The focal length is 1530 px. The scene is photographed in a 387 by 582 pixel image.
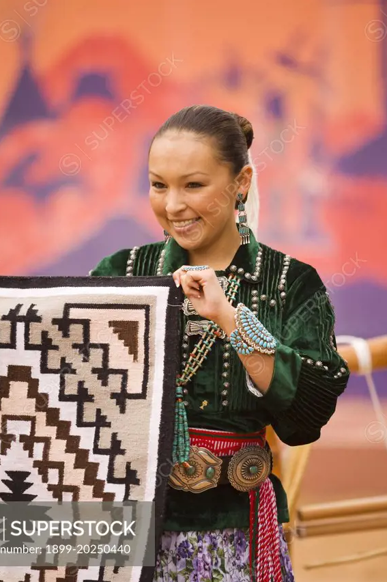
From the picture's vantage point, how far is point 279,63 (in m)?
7.31

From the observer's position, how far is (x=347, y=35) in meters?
7.19

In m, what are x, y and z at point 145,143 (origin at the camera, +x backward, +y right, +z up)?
(-7.53, -0.24, 0.72)

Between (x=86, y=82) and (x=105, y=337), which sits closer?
(x=105, y=337)

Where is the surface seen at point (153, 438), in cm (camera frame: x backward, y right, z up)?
(-288, -7, -28)

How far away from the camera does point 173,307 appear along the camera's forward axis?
2.93 metres

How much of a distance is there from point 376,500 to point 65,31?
3028 mm

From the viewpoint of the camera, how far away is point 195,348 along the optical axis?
3141 mm

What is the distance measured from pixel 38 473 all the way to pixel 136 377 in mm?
266

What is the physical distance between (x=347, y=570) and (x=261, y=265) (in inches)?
165

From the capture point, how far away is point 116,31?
23.9 ft

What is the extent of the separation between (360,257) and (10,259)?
68.1 inches

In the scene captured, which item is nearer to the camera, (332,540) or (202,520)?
(202,520)

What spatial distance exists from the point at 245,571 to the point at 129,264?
740 mm

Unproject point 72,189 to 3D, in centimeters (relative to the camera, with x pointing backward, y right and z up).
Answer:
(-747, -59, 49)

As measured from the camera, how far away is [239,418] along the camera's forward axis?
3048mm

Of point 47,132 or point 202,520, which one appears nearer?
point 202,520

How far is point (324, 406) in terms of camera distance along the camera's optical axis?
9.72ft

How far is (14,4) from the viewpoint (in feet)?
23.7

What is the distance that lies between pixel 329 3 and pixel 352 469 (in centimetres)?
241

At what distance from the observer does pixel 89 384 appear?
116 inches
